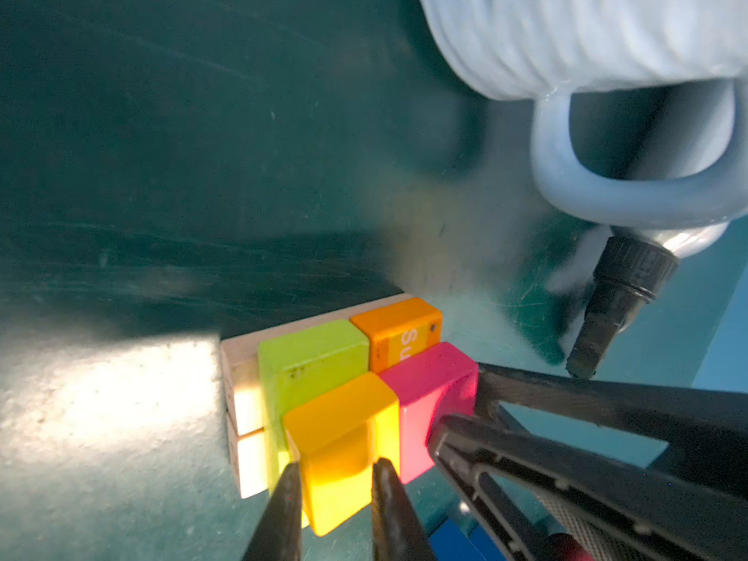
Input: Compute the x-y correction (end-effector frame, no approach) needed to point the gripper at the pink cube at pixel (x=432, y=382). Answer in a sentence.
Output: Relative to where the gripper currently aims, the pink cube at pixel (x=432, y=382) lies 31 mm right and 6 mm up.
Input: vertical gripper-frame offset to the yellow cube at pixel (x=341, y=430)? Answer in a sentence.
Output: The TCP, moving up or down in the tool frame to center on the yellow cube at pixel (x=341, y=430), needs to go 9 mm up.
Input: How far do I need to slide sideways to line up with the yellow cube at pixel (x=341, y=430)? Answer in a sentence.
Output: The lateral offset of the yellow cube at pixel (x=341, y=430) from the gripper fingertips is 2 mm right.
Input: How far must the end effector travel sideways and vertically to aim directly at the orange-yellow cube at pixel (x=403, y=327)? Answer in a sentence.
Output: Lining the jaws up with the orange-yellow cube at pixel (x=403, y=327) requires a translation of 23 mm right and 18 mm up.
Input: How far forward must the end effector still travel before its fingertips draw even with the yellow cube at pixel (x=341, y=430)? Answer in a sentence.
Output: Along the tool axis, the yellow cube at pixel (x=341, y=430) sits beyond the tool tip by 7 mm.
